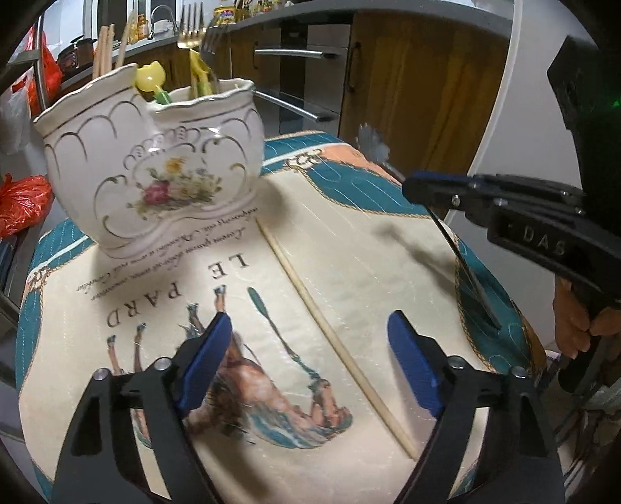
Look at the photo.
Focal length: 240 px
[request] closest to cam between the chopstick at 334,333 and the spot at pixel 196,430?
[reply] the spot at pixel 196,430
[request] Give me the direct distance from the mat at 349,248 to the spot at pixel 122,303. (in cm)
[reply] 17 cm
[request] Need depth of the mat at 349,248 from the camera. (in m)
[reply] 0.17 m
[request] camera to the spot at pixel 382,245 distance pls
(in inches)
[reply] 7 in
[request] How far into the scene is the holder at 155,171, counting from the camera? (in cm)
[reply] 12 cm
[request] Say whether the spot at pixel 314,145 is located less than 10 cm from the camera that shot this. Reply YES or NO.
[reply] NO
